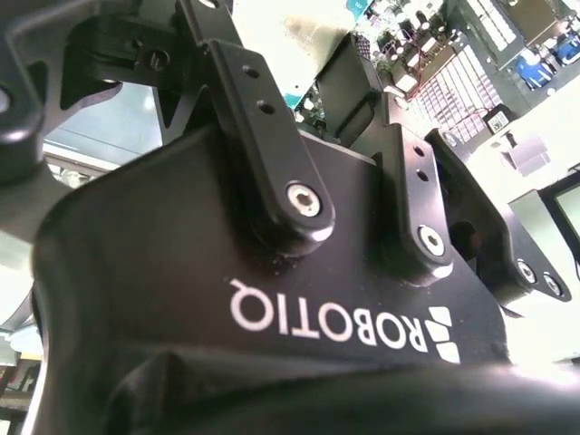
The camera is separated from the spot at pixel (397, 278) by 8.3 centimeters.
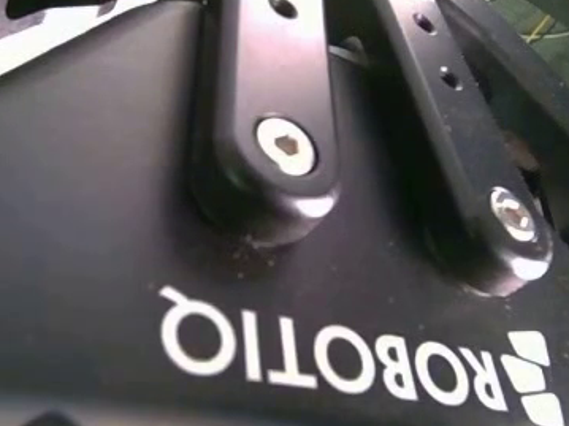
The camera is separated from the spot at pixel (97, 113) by 7.4 centimeters.
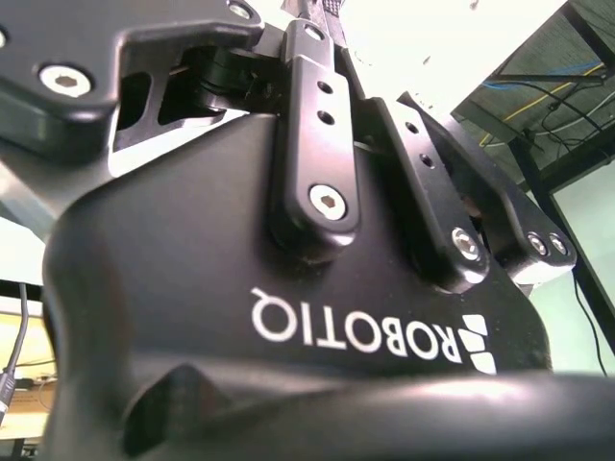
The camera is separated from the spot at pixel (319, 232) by 7.0 centimeters.
